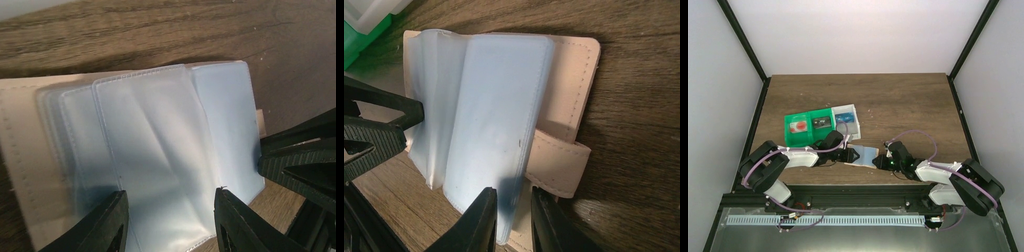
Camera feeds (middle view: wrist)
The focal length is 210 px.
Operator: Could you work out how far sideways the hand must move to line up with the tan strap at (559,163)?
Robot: Right: 0.7 inches.
